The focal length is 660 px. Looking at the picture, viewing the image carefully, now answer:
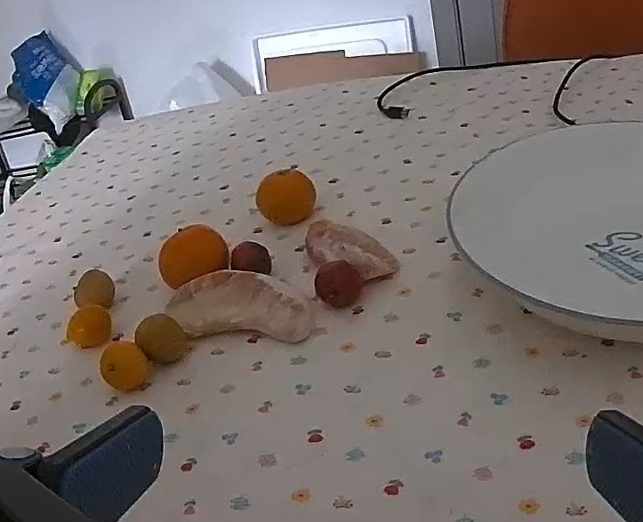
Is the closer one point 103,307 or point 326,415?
point 326,415

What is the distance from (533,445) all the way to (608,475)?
5.68 inches

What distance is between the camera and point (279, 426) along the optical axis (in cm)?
28.8

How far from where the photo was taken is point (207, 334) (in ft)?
1.181

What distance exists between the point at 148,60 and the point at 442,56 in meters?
0.910

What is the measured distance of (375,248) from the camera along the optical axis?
38.0 cm

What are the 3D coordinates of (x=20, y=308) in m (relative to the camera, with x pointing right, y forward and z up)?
(-0.209, 0.426, -0.033)

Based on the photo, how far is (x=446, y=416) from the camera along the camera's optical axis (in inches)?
10.82

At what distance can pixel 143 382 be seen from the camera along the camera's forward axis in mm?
329

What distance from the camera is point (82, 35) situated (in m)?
1.977

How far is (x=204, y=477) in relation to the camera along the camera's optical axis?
269 mm

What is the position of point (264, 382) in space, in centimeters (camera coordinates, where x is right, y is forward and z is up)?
(-2.7, 31.2, -5.8)

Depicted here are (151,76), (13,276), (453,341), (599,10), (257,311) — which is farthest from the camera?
(151,76)

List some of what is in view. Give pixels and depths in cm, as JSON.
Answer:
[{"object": "table", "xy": [440, 451], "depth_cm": 26.0}]

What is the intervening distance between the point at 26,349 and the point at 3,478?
1.096 feet

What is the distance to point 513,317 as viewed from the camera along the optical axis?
0.319 metres

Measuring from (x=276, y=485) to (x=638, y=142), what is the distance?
30.2cm

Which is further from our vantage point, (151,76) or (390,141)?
(151,76)
